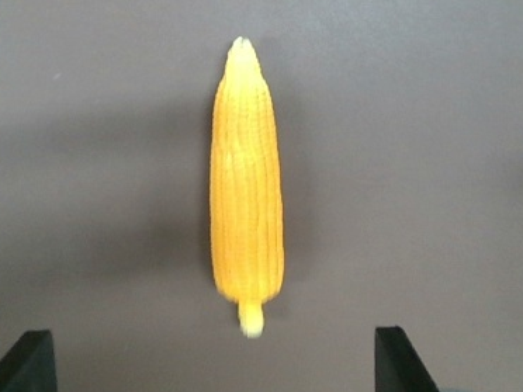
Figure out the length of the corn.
~8.2 inches.
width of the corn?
~1.9 inches.
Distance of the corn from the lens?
~14.2 inches.
